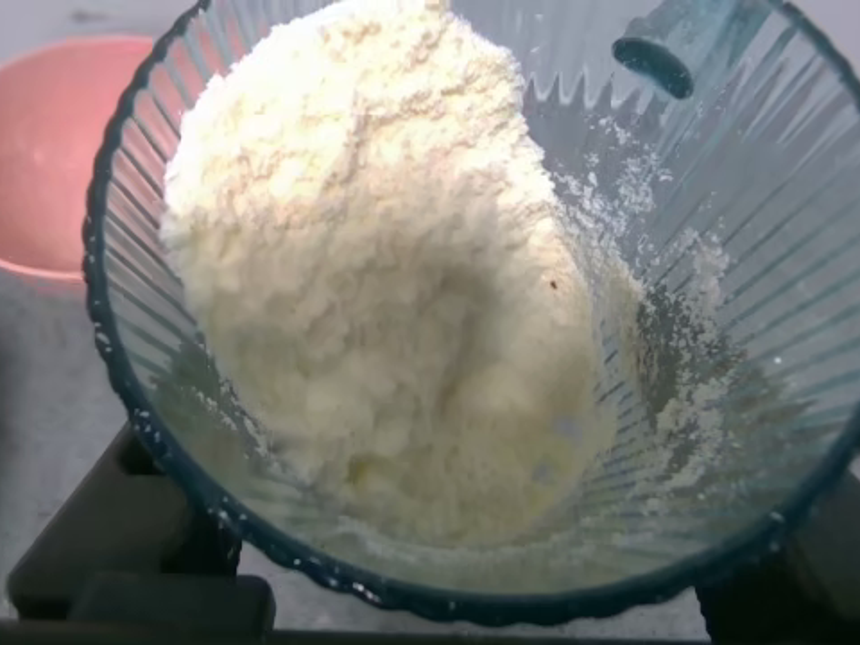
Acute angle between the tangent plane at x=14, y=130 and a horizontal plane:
68 degrees
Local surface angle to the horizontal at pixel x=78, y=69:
66 degrees
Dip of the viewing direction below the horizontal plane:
59 degrees
